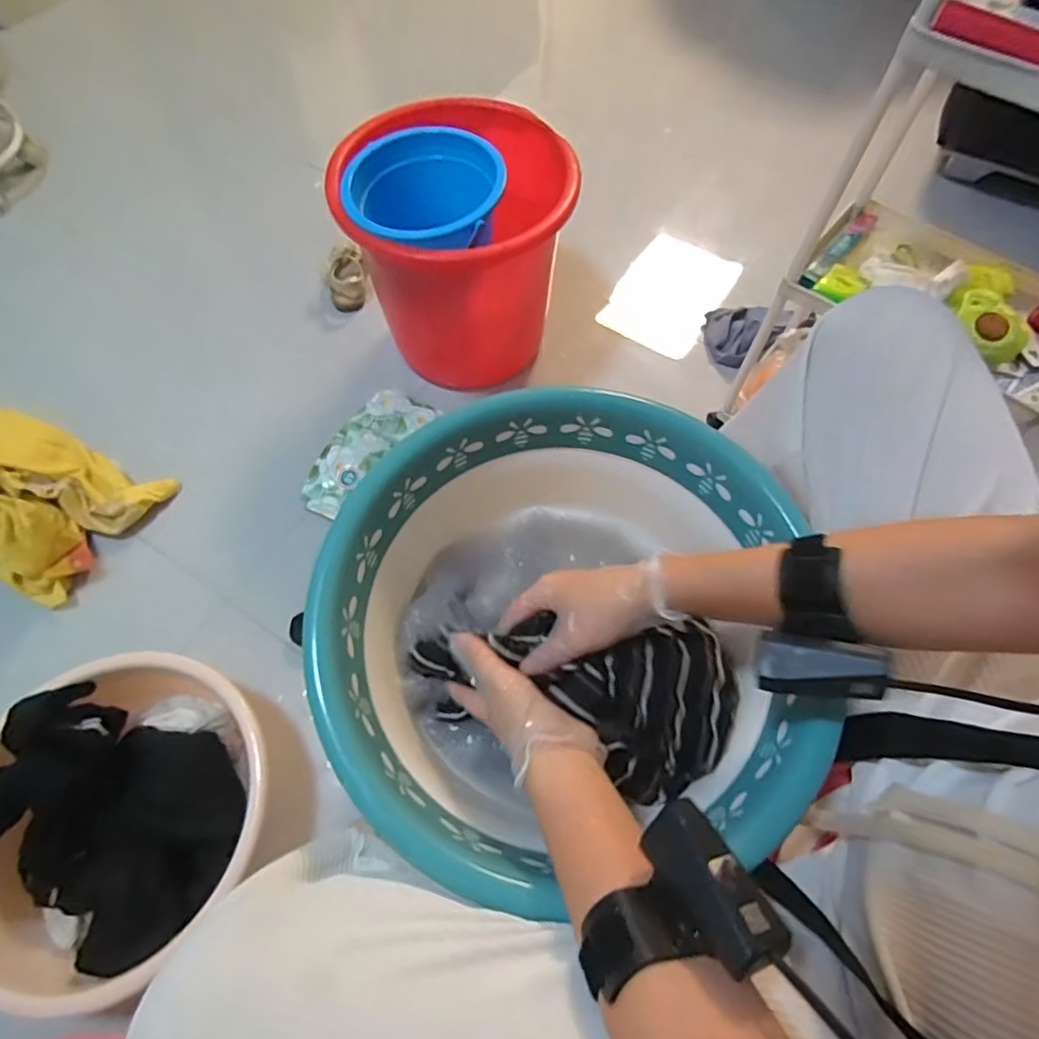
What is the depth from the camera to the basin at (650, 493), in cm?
47.3
